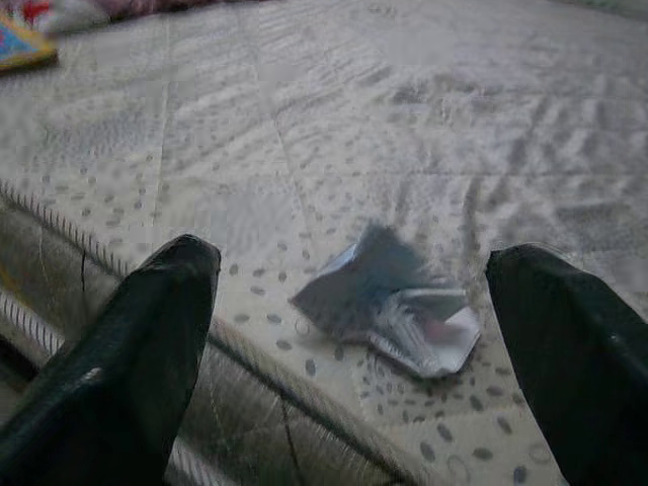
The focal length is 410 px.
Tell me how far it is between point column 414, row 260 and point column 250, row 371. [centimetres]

9.5 cm

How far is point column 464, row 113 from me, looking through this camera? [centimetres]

45.6 cm

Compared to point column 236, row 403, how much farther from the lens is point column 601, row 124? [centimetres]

28.8 cm

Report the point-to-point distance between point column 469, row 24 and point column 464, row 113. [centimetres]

43.2 cm

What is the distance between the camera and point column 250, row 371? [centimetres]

19.9 cm

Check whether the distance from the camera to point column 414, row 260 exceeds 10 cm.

yes

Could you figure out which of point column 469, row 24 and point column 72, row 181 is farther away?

point column 469, row 24

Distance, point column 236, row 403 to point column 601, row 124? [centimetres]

51.5 cm

